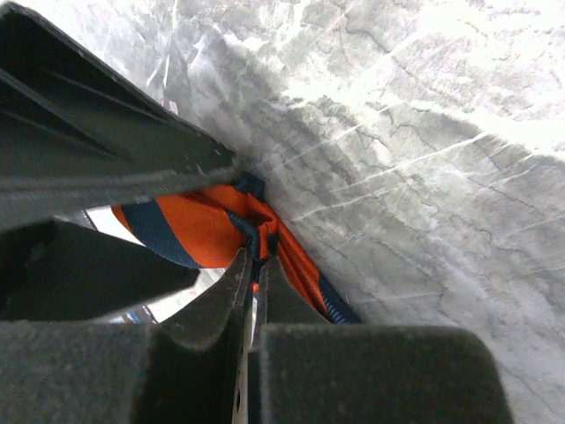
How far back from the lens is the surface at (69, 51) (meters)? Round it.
0.11 m

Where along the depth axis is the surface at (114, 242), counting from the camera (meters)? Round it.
0.19 m

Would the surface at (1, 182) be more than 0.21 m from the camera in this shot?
no

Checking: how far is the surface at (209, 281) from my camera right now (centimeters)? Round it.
23 cm

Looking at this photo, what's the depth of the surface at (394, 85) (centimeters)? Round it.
9 cm

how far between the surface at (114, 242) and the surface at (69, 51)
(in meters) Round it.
0.11 m

